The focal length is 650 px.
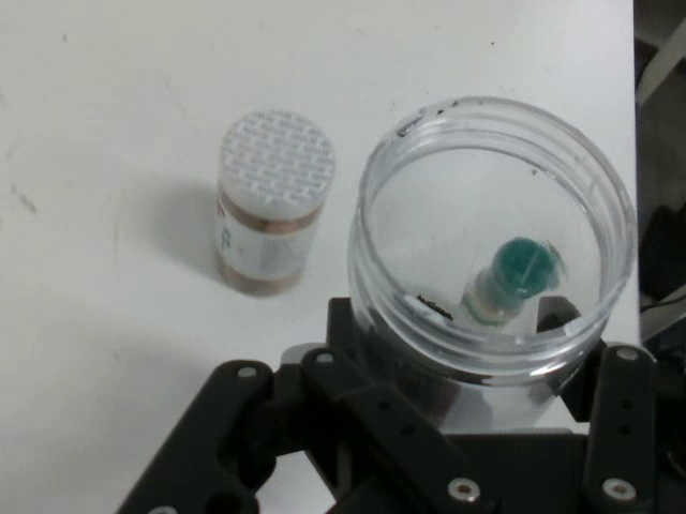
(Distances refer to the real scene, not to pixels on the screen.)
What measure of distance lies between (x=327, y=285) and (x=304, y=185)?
4.82 inches

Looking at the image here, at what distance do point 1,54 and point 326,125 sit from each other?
0.250m

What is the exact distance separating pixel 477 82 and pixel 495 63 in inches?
1.35

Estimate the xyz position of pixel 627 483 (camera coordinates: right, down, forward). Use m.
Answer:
(0.043, 0.035, 0.100)

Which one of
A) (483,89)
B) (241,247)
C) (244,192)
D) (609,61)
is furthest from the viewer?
(609,61)

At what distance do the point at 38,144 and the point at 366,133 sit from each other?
0.802 feet

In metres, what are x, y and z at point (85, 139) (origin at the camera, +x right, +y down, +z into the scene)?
(-0.187, -0.085, 0.473)

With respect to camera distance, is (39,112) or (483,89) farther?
(483,89)

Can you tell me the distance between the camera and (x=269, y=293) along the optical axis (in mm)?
443

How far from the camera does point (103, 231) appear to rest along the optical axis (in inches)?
17.47

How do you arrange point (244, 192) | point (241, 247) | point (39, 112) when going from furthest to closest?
point (39, 112) → point (241, 247) → point (244, 192)

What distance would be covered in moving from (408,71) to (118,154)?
0.258m

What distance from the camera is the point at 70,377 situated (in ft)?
1.300

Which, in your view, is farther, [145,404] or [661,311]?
[661,311]

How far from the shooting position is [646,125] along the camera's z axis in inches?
54.48

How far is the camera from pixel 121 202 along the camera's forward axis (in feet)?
1.496

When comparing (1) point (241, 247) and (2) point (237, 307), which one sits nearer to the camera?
(1) point (241, 247)

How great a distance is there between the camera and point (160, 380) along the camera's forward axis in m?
0.406

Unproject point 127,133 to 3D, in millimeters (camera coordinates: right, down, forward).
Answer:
(-160, -91, 483)

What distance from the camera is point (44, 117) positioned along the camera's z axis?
0.475 m

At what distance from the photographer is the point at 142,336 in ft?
1.365

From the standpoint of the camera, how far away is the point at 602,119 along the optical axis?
23.33 inches

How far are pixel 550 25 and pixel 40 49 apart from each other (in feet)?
1.516
